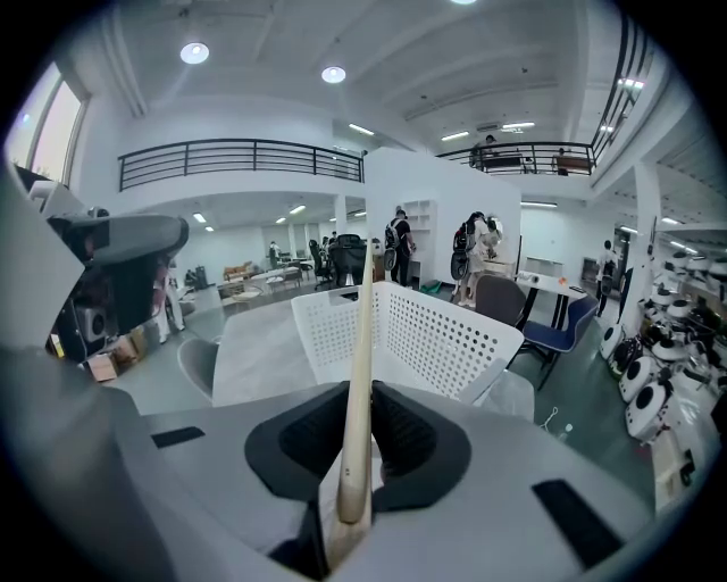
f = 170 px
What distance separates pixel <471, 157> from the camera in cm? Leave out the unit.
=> 328
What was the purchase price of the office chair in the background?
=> The photo cannot show that.
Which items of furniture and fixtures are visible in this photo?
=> Chairs, tables, shelves, railings and ceiling lights.
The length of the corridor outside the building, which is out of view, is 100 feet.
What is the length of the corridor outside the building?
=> The corridor outside the building is 100 feet long.
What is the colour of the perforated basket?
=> The perforated basket is white.
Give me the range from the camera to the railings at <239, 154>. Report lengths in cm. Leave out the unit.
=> 232
